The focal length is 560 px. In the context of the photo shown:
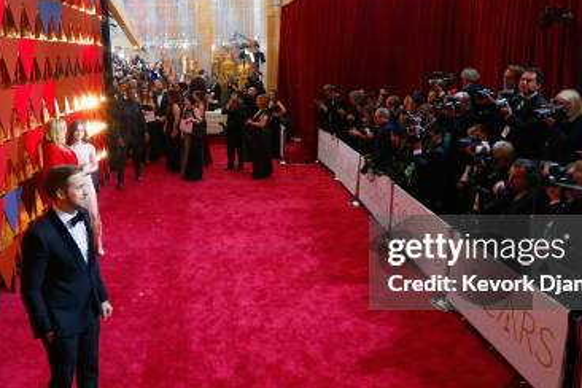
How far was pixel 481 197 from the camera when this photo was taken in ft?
15.3

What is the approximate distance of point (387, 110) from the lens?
21.4ft

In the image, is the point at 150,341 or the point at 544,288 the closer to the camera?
the point at 544,288

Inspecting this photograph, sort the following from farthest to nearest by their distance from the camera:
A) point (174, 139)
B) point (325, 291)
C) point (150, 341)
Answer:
point (174, 139), point (325, 291), point (150, 341)

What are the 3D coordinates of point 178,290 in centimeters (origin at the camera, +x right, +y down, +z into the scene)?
(-103, 88, 521)

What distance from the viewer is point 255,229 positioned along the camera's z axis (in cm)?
690

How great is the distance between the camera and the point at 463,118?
559 centimetres

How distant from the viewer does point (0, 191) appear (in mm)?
4641

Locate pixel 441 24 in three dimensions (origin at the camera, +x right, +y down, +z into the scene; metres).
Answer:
(2.68, -3.03, 9.85)

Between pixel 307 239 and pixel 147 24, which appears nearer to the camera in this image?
pixel 307 239

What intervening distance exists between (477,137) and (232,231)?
3144 millimetres

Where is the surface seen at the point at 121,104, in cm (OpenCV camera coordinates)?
(-261, -139, 851)

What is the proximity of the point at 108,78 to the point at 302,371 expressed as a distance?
263 inches

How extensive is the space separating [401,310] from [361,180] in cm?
317

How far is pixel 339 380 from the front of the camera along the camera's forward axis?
3852mm

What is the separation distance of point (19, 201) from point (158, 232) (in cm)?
193

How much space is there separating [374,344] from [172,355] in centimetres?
150

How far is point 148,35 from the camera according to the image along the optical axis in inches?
596

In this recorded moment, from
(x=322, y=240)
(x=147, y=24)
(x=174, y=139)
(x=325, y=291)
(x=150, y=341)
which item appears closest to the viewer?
(x=150, y=341)

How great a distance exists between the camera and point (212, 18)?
49.6 feet

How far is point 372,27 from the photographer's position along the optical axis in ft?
34.3

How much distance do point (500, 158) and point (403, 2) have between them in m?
6.61

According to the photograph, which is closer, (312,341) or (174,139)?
(312,341)
